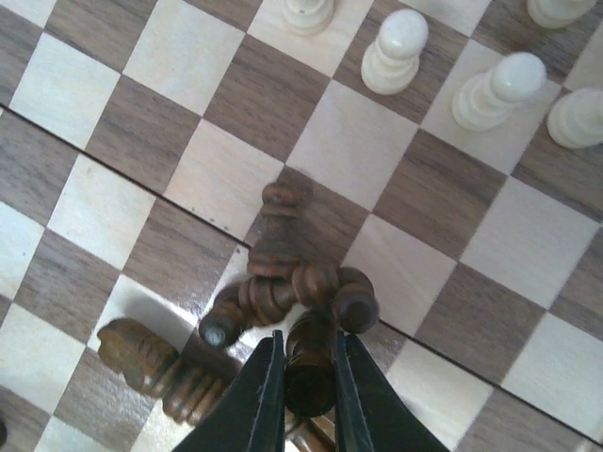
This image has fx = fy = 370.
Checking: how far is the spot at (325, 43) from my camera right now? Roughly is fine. 4 in, roughly.
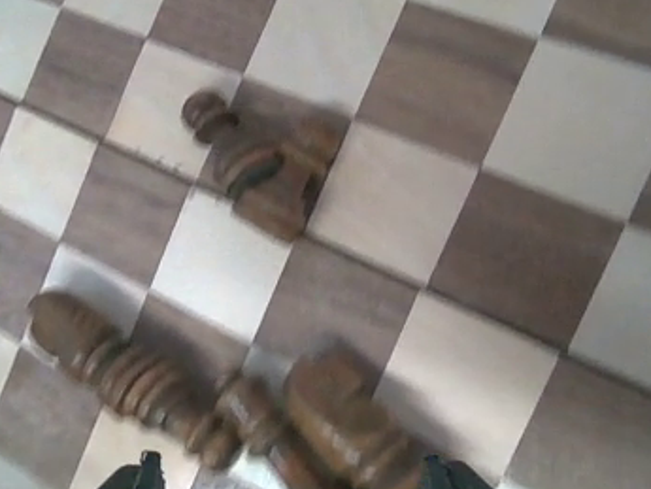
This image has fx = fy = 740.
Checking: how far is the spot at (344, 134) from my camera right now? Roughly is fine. 7 in, roughly.
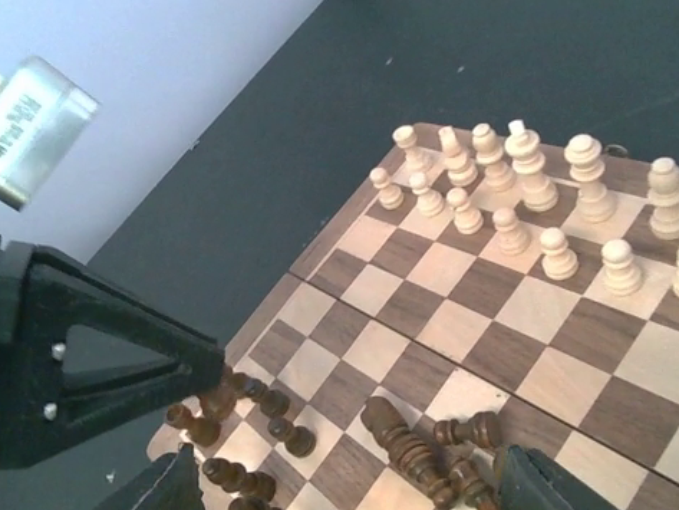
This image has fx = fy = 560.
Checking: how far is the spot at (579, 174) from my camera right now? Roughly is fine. 11 in, roughly.
